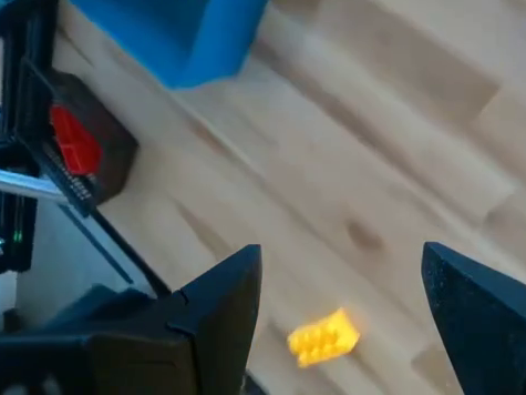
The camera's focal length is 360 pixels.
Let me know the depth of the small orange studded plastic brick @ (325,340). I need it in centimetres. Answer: 33.4 cm.
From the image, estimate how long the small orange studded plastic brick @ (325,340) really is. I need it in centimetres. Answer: 6.6 cm.
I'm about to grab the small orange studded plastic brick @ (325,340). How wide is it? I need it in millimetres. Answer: 35 mm.
